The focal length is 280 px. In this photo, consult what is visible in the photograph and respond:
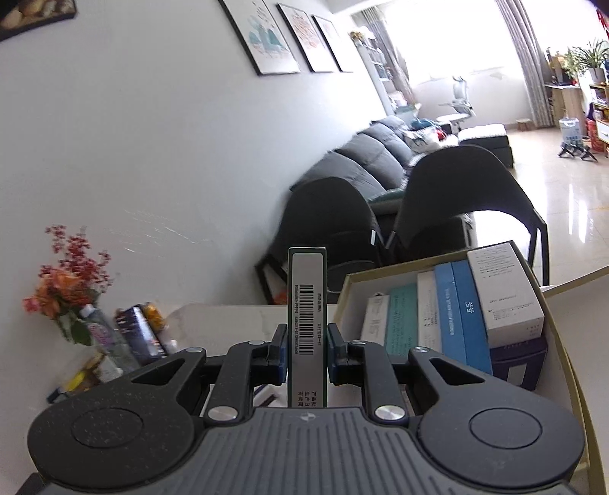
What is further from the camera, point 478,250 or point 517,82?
point 517,82

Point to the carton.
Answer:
(571, 385)

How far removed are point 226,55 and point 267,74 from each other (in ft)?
0.98

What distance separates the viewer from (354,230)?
1164 mm

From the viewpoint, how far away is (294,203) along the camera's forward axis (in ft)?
3.94

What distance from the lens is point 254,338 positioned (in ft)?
1.85

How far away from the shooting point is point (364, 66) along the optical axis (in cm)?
290.3

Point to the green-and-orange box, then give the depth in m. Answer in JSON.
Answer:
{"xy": [306, 327], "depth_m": 0.124}

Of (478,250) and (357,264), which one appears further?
(357,264)

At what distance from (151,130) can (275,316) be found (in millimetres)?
779

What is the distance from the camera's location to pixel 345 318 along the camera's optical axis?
371 mm

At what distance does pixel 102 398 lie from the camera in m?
0.05

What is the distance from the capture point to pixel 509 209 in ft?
2.55

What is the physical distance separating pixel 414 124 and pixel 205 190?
8.416ft

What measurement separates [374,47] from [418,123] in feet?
5.39

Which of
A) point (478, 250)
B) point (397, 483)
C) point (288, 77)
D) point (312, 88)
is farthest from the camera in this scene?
point (312, 88)

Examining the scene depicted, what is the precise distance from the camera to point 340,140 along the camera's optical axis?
2.02 m

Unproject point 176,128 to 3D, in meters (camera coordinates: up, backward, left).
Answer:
(0.502, -0.900, 0.489)

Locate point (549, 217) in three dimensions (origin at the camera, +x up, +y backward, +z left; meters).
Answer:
(0.318, -1.439, -1.691)
